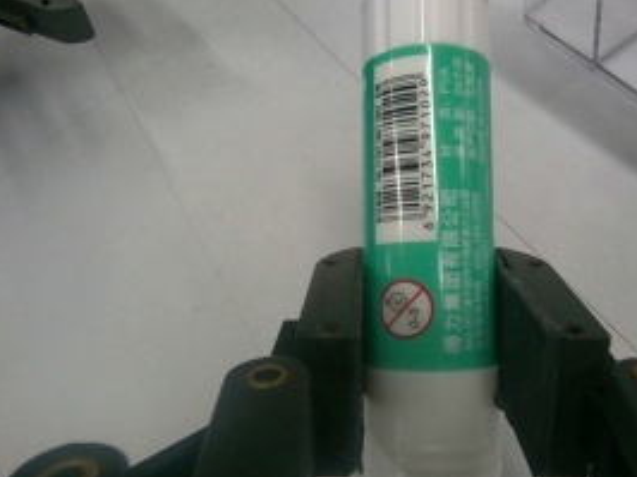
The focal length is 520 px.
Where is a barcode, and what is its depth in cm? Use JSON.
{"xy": [405, 176], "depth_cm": 8.1}
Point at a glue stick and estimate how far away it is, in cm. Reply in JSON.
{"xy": [429, 257], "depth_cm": 7.9}
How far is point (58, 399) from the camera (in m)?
0.194
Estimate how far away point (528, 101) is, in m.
0.189
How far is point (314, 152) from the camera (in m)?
0.210
